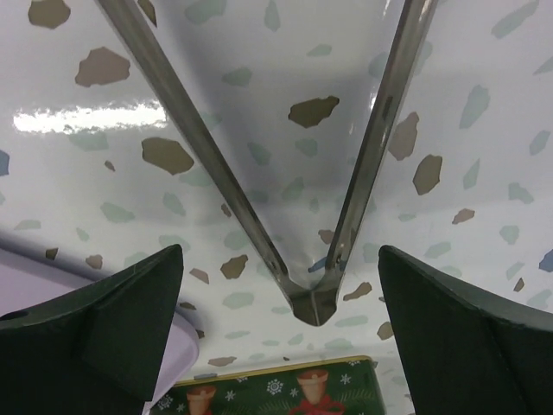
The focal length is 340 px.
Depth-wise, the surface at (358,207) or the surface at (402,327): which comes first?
the surface at (402,327)
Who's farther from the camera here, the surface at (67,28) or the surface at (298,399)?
the surface at (298,399)
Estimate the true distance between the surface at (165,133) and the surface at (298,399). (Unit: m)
0.19 meters
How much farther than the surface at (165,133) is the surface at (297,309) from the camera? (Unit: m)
0.06 meters
